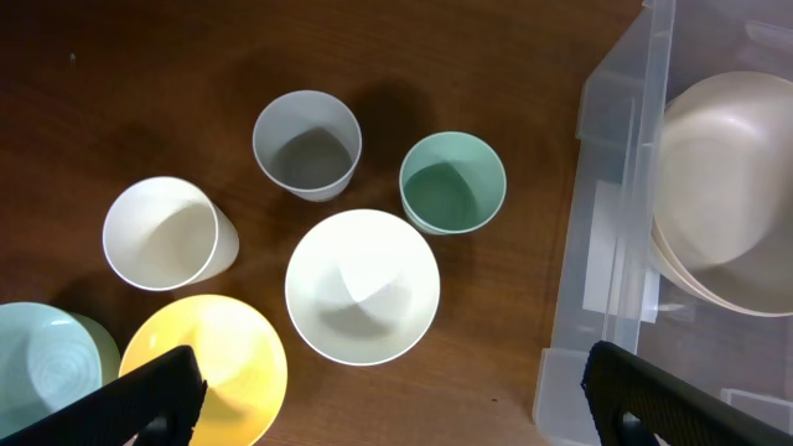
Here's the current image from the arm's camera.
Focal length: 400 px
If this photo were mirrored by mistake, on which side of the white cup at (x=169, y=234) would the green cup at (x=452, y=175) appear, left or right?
Left.
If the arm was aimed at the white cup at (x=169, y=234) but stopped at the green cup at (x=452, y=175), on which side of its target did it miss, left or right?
Right.
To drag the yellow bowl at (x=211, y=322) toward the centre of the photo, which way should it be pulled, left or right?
Right.
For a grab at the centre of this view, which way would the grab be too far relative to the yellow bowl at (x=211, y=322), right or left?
Right.
